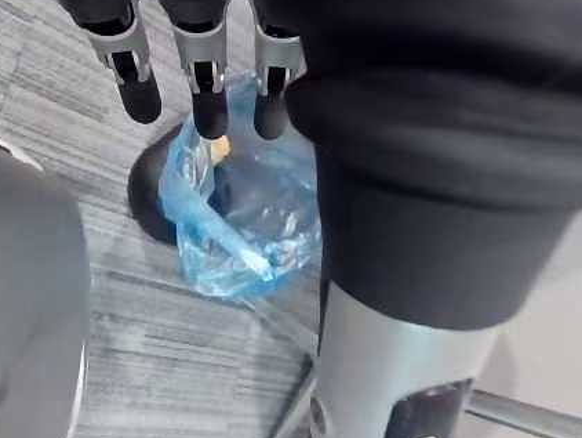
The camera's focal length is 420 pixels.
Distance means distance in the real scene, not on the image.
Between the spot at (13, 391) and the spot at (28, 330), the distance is 22 mm.
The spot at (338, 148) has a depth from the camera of 69 mm.
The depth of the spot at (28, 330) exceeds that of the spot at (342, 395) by 74 mm.
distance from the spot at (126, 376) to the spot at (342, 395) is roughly 620 mm
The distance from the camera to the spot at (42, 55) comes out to 533 mm.
